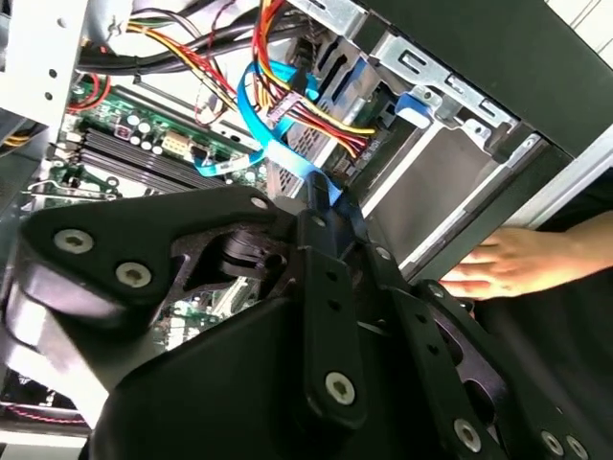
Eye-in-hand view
In this picture, how far from the camera is pixel x=587, y=62?
A: 15.8 cm
B: 10.7 cm
A
Checking: how far is pixel x=252, y=256 from my camera right now?
A: 11.1 cm
B: 5.8 cm
A
Judging by depth only, is pixel x=149, y=23 nearer to the viewer than pixel x=34, y=234?
A: Yes
B: No
B
